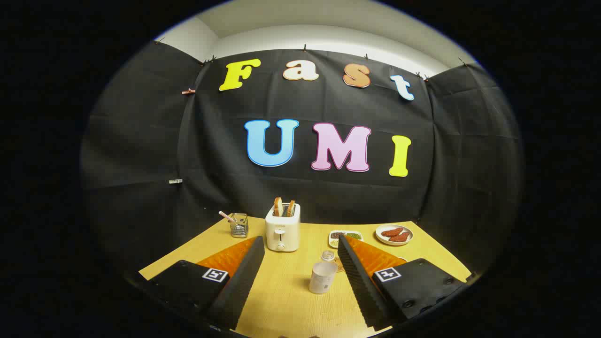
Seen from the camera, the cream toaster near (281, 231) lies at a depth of 497 millimetres.
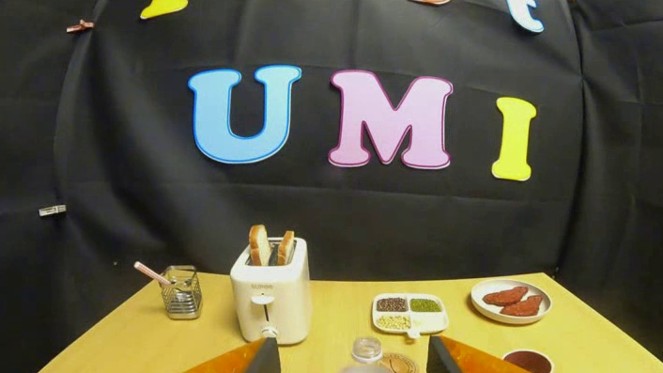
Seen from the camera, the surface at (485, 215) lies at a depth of 864 millimetres.
